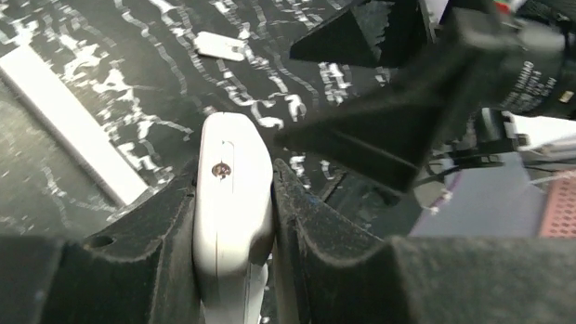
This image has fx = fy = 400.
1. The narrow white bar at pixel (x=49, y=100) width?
About 3.1 cm across.
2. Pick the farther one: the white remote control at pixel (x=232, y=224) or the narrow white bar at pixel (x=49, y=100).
The farther one is the narrow white bar.
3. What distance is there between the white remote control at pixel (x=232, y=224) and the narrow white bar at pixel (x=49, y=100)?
The distance is about 26.2 cm.
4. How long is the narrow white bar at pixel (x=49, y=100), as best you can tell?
Around 14.9 cm, longest side.
